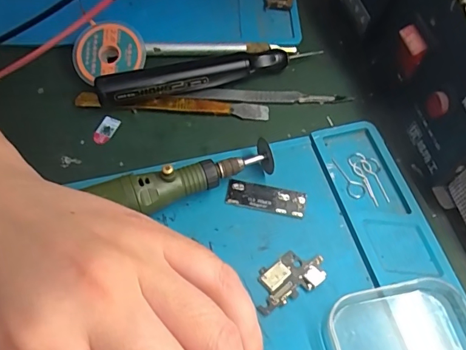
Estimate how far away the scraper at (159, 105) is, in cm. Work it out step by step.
Opposite edges: (75, 98), (269, 112)
Real size across the line of sight ≈ 12.2 cm
Size in the image = sqrt((269 - 75)^2 + (112 - 98)^2) = 195 px
Focal length ≈ 430 px
Distance from the camera = focal length * real size / size in the image = 430 * 12.2 / 195 = 26.9 cm
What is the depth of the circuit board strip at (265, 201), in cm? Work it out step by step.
Opposite edges: (227, 190), (305, 206)
Real size across the line of sight ≈ 4.5 cm
Size in the image = sqrt((305 - 227)^2 + (206 - 190)^2) = 80 px
Distance from the camera = focal length * real size / size in the image = 430 * 4.5 / 80 = 24.2 cm
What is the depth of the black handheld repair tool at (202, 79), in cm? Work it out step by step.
Opposite edges: (96, 94), (288, 58)
Real size across the line of sight ≈ 12.4 cm
Size in the image = sqrt((288 - 96)^2 + (94 - 58)^2) = 195 px
Distance from the camera = focal length * real size / size in the image = 430 * 12.4 / 195 = 27.3 cm
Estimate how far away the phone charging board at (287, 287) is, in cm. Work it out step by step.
Opposite edges: (257, 309), (325, 272)
Real size across the line of sight ≈ 4.0 cm
Size in the image = sqrt((325 - 257)^2 + (309 - 272)^2) = 77 px
Distance from the camera = focal length * real size / size in the image = 430 * 4.0 / 77 = 22.3 cm
